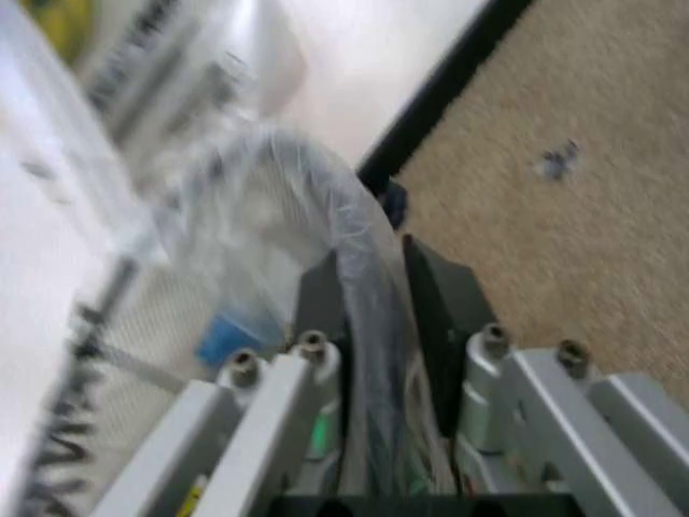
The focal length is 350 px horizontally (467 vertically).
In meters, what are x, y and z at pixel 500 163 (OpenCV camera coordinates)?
(0.174, -0.081, 0.383)

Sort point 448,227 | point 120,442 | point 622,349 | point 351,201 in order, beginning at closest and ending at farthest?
point 351,201
point 120,442
point 622,349
point 448,227

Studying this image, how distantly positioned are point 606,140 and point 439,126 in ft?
0.610

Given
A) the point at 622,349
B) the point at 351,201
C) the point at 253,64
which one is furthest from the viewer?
the point at 253,64

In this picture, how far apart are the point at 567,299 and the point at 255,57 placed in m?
0.323

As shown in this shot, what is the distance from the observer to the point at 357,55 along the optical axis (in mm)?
387

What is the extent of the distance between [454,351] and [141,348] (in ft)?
0.630

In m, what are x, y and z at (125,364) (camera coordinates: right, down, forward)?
(-0.128, 0.046, 0.206)

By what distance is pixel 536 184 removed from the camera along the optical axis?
0.347 m

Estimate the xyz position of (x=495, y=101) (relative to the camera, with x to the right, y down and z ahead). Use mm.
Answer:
(183, -142, 413)

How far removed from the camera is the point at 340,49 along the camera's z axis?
0.377 meters

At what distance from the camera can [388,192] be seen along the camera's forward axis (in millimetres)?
474

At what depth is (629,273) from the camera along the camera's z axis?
0.272 meters

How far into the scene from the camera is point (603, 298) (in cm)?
27.7

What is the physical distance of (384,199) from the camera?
0.475 metres

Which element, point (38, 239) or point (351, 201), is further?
point (38, 239)

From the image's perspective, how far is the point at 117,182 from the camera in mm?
260

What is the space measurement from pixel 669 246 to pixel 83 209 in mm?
471

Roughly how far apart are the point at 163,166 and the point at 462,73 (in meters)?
0.359

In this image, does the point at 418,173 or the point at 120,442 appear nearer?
the point at 120,442

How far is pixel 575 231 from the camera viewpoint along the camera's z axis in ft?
1.012

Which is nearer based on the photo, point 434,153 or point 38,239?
point 38,239

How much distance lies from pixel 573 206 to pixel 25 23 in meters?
0.415
